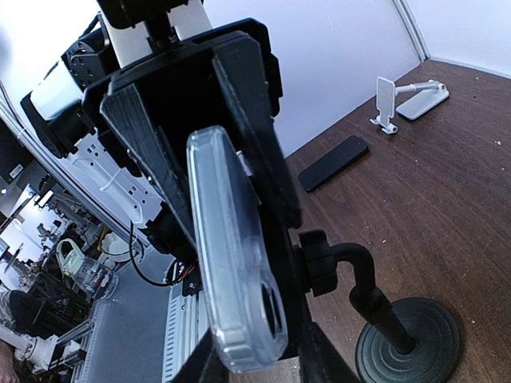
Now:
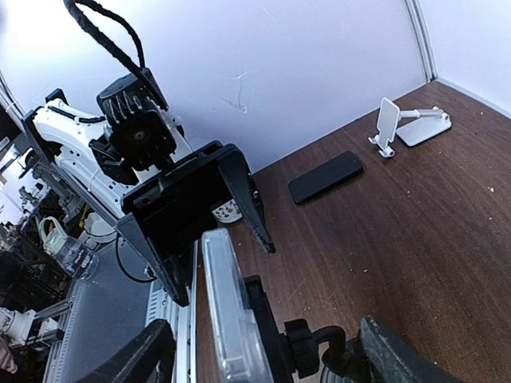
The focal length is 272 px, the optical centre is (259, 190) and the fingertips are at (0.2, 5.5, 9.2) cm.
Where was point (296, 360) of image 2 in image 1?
[312, 283]
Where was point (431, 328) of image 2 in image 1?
[462, 286]
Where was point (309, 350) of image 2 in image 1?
[327, 271]
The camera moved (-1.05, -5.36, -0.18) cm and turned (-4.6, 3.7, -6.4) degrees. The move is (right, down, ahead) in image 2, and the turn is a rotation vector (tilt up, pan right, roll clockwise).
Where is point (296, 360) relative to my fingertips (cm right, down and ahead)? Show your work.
Same point in image 1: (312, 283)
Lens distortion: too large to triangulate
Depth by eye ≈ 11.8 cm
Right of the camera ≈ 1.9 cm
Down from the camera ≈ 8.6 cm
Offset = (right, down, depth) - fingertips = (1.9, 8.6, 11.8) - (0.2, 5.5, 9.2) = (1.7, 3.1, 2.6) cm
Between the fingers? no
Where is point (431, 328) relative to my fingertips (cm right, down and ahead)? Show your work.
Same point in image 1: (462, 286)
Lens distortion: too large to triangulate
Depth by eye ≈ 24.2 cm
Right of the camera ≈ 19.9 cm
Down from the camera ≈ 16.0 cm
Offset = (right, down, depth) - fingertips = (19.9, 16.0, 24.2) - (0.2, 5.5, 9.2) = (19.7, 10.5, 15.0) cm
Between the fingers? no
